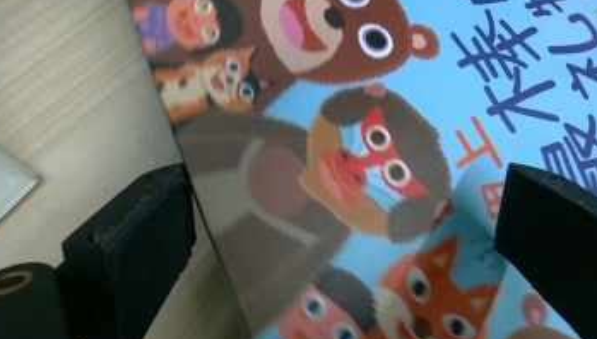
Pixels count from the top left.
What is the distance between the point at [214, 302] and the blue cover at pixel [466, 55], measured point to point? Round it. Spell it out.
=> four inches
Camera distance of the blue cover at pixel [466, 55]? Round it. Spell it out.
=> five inches
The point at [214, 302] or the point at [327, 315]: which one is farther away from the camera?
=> the point at [214, 302]
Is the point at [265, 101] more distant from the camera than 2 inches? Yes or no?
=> yes
